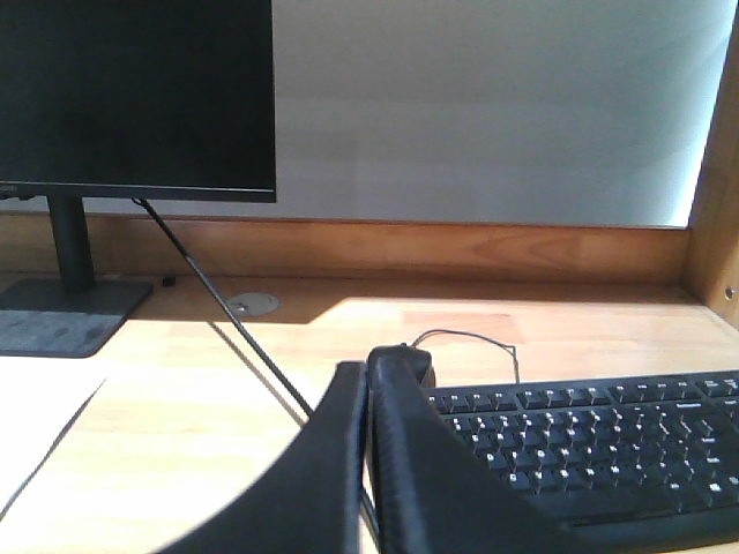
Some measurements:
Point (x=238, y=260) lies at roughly 30.0 in from the camera.
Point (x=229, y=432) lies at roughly 18.5 in from the camera.
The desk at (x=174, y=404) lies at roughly 19.9 in from the camera.
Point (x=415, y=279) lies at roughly 30.6 in from the camera.
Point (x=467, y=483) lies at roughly 2.9 in from the camera.
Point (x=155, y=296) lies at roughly 28.2 in from the camera.
